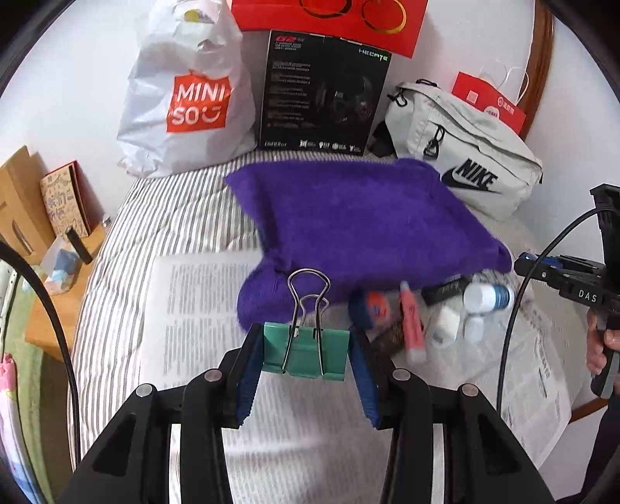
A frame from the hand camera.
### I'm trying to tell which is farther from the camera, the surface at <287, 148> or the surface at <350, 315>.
surface at <287, 148>

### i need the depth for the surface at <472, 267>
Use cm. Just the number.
26.3

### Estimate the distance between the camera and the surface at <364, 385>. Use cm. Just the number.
8.1

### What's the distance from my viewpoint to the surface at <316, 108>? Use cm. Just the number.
34.8

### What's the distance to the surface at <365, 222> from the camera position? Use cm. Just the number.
29.7

